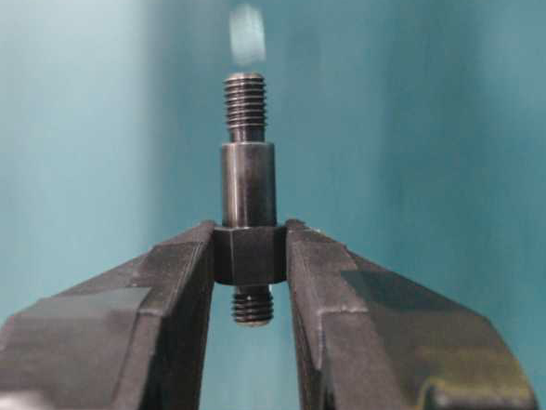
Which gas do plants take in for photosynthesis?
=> Carbon dioxide
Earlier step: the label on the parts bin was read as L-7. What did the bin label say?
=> L-7
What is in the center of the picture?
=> A threaded metal part
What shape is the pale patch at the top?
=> It is roughly rectangular.
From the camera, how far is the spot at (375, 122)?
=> 24 cm
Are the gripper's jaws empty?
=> No, they are holding something.
